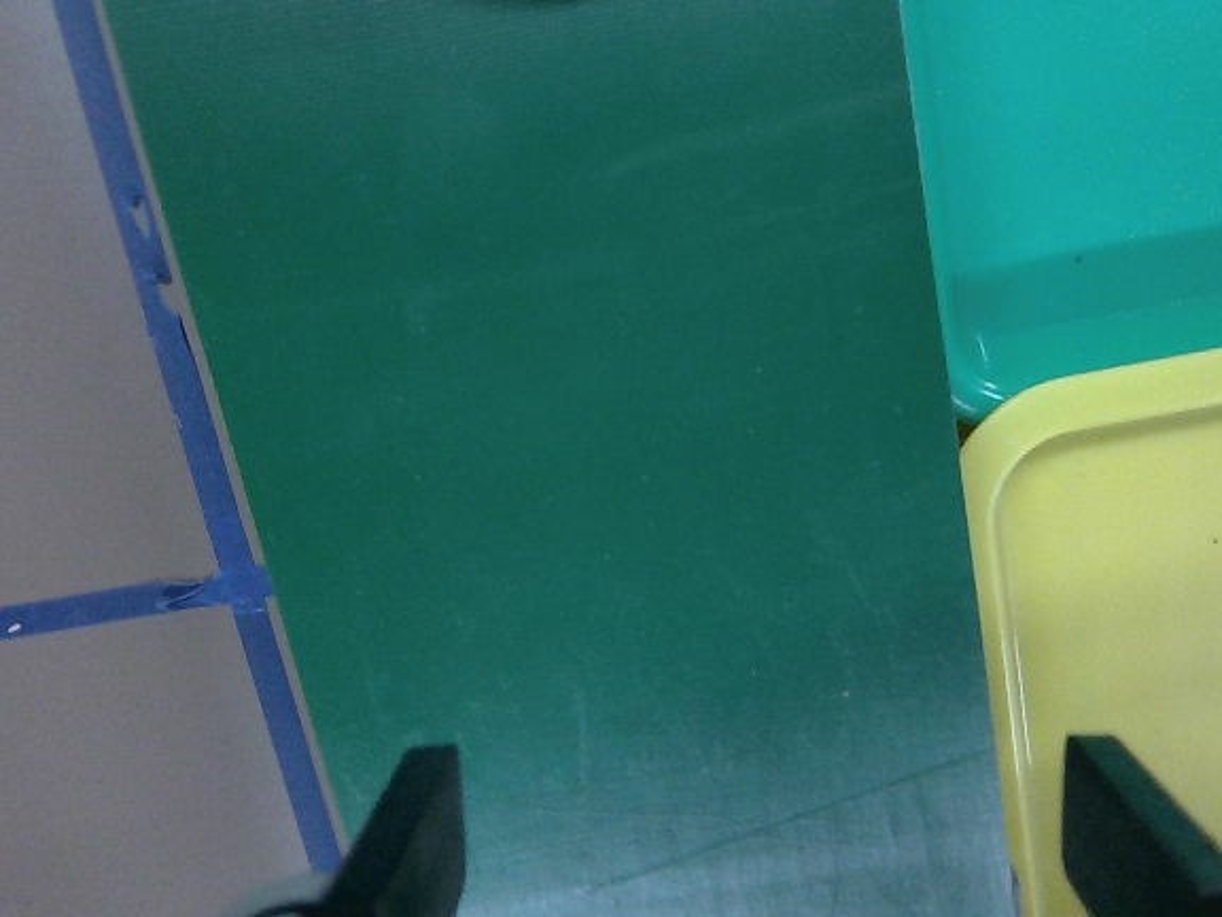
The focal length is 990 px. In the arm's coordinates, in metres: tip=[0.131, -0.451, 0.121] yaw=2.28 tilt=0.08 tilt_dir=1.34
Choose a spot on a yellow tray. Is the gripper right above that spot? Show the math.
Yellow tray: at (1161, 508)
Going straight down, the gripper lands at: (725, 624)
Gap right in the image: about 0.132 m
Gap up in the image: about 0.004 m
Image right, in the arm's axes = (cos(yaw), sin(yaw)) = (cos(2.28), sin(2.28)) = (-0.651, 0.759)
Image up, in the arm's axes = (-sin(yaw), cos(yaw)) = (-0.759, -0.651)
Move = gap right * image right + gap up * image up = 0.132 * (-0.651, 0.759) + 0.004 * (-0.759, -0.651) = (-0.089, 0.098) m
Target = tip + move = (0.131, -0.451) + (-0.089, 0.098) = (0.042, -0.353) m
Distance to move = sqrt((-0.089)^2 + 0.098^2) = 0.132 m
Lined up (within 0.02 m)? 0.132 >= 0.02, so no
